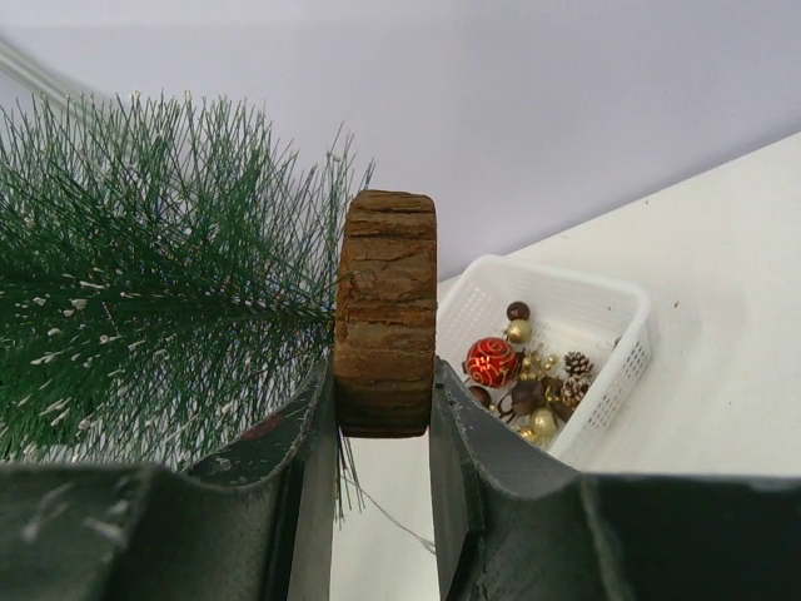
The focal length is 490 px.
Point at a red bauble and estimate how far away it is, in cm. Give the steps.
Position in the image: (491, 362)
Edges: (466, 362), (517, 362)
Span in pixels = 517 - 466 = 51 px
Actual span: about 7.5 cm
Depth = focal length * actual span / span in pixels = 490 * 7.5 / 51 = 72.1 cm
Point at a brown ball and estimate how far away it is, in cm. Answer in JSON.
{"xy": [518, 309], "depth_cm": 78.2}
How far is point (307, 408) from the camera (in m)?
0.101
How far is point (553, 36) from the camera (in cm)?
62.5
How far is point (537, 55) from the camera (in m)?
0.648
